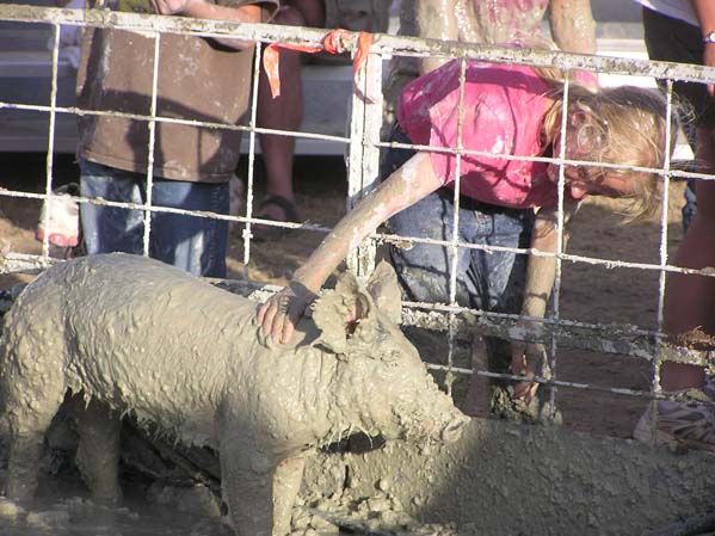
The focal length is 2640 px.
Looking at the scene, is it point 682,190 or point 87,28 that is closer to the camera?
point 87,28

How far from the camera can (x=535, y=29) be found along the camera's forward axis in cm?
1044

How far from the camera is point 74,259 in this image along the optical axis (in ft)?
26.1

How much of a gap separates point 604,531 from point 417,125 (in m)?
1.40

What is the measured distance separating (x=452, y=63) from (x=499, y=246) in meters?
0.61

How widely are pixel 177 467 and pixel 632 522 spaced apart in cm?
150

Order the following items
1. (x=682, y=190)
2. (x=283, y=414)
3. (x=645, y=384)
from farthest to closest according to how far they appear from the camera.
(x=682, y=190) > (x=645, y=384) > (x=283, y=414)

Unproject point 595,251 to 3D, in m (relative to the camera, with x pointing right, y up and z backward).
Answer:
(1.37, 0.10, -15.20)

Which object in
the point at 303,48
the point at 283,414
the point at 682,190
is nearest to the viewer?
the point at 283,414

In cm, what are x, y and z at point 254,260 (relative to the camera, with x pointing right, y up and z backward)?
(-56, 4, -1437)

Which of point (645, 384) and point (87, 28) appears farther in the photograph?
point (645, 384)

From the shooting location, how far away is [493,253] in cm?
857

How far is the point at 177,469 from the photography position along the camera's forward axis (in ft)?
27.5

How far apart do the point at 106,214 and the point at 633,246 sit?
633 centimetres

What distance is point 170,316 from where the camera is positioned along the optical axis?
285 inches

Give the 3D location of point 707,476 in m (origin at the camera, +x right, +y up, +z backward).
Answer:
(1.02, -0.61, -7.70)

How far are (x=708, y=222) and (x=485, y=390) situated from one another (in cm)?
179

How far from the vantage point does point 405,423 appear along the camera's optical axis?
22.2 feet

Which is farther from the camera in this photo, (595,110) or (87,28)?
(87,28)

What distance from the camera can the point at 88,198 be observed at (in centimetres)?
882

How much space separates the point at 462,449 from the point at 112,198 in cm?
212

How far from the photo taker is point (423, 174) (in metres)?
7.73

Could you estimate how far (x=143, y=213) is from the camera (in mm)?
9680
